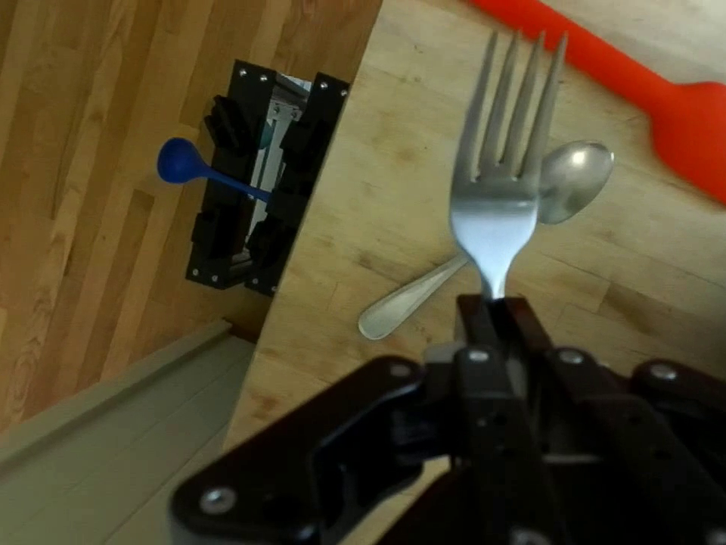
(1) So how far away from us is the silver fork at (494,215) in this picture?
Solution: Close to 6.7 in.
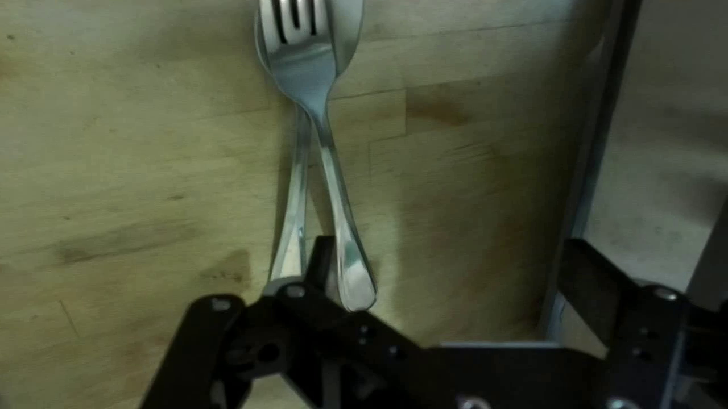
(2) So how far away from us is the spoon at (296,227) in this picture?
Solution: Close to 8.2 in.
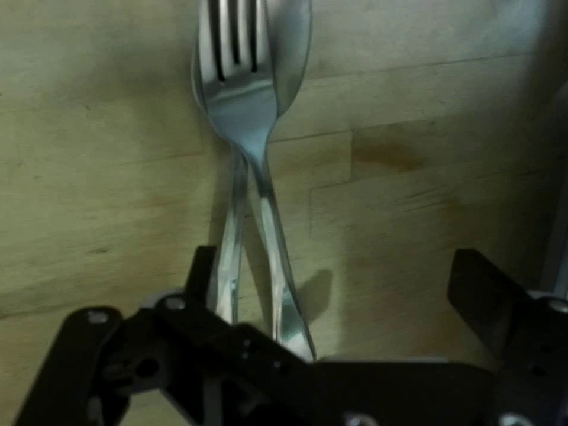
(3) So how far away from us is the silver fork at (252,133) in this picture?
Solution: Close to 6.3 in.
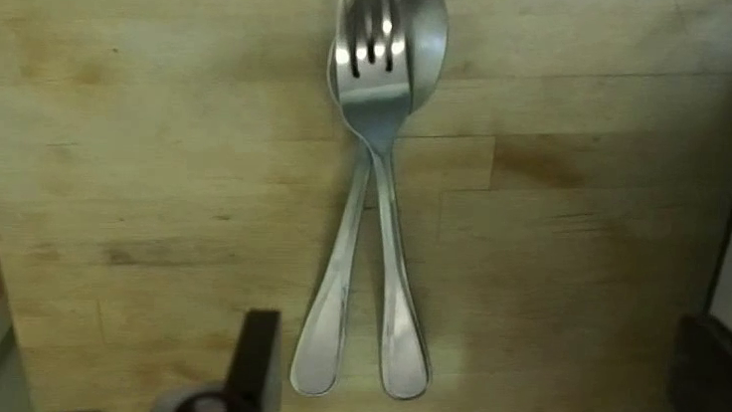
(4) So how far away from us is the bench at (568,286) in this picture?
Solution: Close to 12.9 in.
